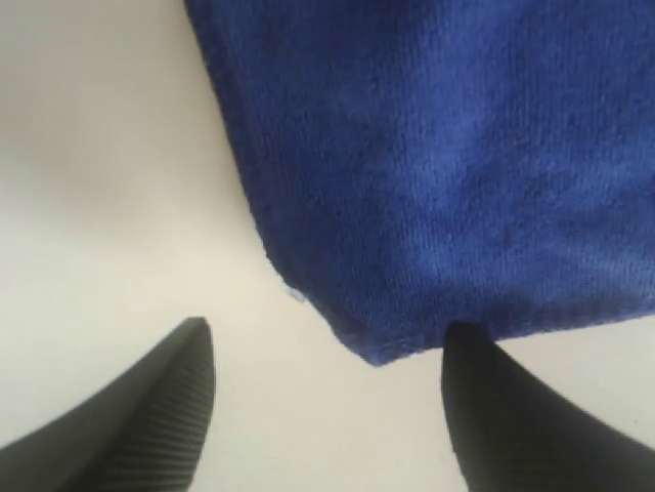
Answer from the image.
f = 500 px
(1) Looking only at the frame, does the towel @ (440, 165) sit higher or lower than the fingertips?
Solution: higher
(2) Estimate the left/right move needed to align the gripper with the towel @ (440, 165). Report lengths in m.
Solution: 0.025 meters right
